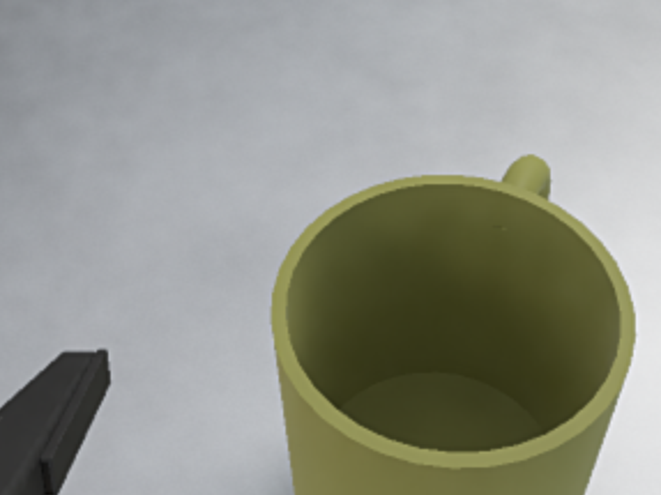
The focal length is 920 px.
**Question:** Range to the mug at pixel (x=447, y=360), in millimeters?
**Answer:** I'd estimate 261 mm.

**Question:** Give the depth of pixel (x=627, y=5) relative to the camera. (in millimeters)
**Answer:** About 389 mm from the camera.

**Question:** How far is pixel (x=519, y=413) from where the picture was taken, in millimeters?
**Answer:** Its depth is about 256 mm.

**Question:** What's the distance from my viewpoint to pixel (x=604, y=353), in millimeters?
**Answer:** Depth: 196 mm.

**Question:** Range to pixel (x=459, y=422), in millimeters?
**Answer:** Maybe 255 mm.

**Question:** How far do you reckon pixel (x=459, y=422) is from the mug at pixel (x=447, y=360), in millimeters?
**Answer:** 17 mm

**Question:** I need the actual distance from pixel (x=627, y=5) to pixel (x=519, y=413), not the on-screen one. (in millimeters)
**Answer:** I'd say 215 mm.

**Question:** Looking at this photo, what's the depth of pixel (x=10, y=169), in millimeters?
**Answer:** The camera is 334 mm from pixel (x=10, y=169).

